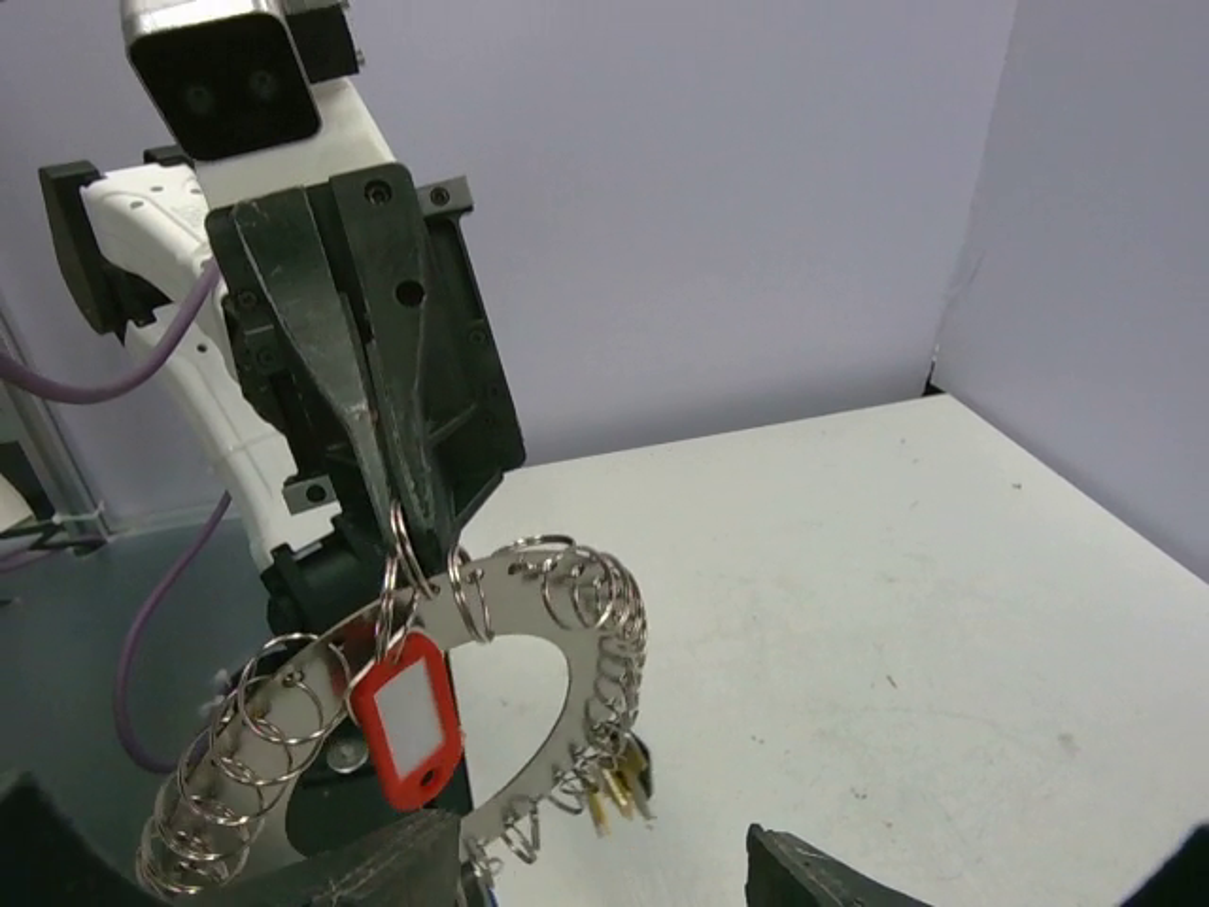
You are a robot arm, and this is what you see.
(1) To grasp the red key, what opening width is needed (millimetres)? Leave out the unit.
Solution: 20
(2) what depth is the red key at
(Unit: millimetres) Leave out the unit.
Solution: 150
